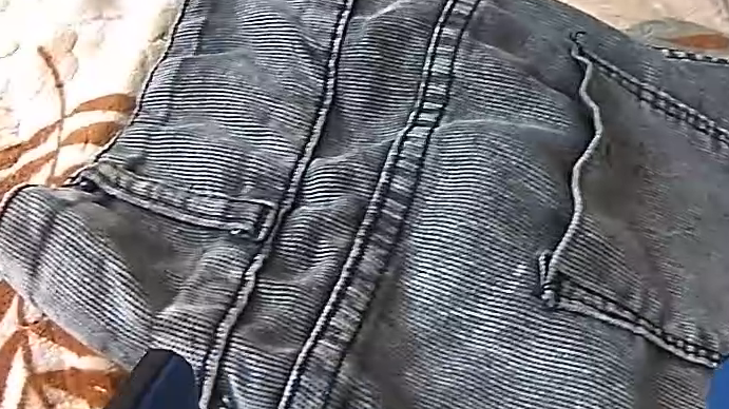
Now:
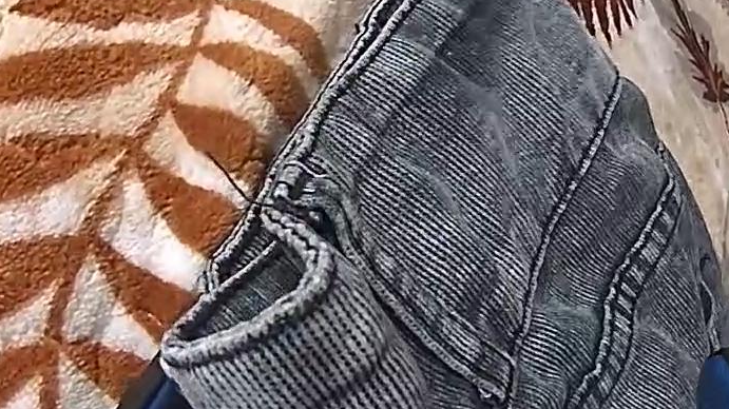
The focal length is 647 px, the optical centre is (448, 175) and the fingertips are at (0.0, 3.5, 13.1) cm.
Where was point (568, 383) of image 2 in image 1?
[357, 199]
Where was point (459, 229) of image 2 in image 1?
[212, 142]
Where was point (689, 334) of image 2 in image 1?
[527, 106]
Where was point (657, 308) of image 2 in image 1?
[476, 103]
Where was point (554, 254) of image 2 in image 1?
[342, 118]
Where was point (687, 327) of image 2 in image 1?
[520, 101]
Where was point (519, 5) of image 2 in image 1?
out of view
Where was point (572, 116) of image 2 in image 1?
[311, 19]
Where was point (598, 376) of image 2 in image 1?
[388, 182]
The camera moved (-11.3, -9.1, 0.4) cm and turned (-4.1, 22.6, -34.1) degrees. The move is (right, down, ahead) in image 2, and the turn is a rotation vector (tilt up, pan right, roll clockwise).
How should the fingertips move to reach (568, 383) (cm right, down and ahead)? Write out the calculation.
In image 1: (357, 199)
Lens distortion: small
Corrected for the turn = (357, 199) rotated by (4.1, -22.6, 34.1) degrees = (99, 9)
Parallax in x = 99 - 568 = -469 px
Pixels from centre = 99 - 448 = -349 px
Depth = (focal length × move right - pixels from centre × move ahead) / parallax = (647 × (-11.3) - (-349) × 0.4) / (-469) = (-7311.1 - (-139.6)) / (-469) = -7171.5 / (-469) = 15.3 cm
Right of the camera ≈ 3.0 cm
Down from the camera ≈ 5.2 cm
Offset = (right, down, depth) - fingertips = (3.0, 5.2, 15.3) - (0.0, 3.5, 13.1) = (3.0, 1.7, 2.2) cm
Is that point where the fingertips would close? no
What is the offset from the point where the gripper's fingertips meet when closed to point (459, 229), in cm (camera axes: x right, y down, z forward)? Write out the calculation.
In image 1: (212, 142)
Lens distortion: small
Corrected for the turn = (212, 142) rotated by (4.1, -22.6, 34.1) degrees = (-36, -166)
Parallax in x = -36 - 459 = -495 px
Pixels from centre = -36 - 448 = -484 px
Depth = (focal length × move right - pixels from centre × move ahead) / parallax = (647 × (-11.3) - (-484) × 0.4) / (-495) = (-7311.1 - (-193.6)) / (-495) = -7117.5 / (-495) = 14.4 cm
Right of the camera = (x - centre x) × depth / focal length = (459 - 448) × 14.4 / 647 = 0.2 cm
Down from the camera = (y - centre y) × depth / focal length = (229 - 175) × 14.4 / 647 = 1.2 cm
Offset = (right, down, depth) - fingertips = (0.2, 1.2, 14.4) - (0.0, 3.5, 13.1) = (0.2, -2.3, 1.3) cm
Is that point where the fingertips would close? no
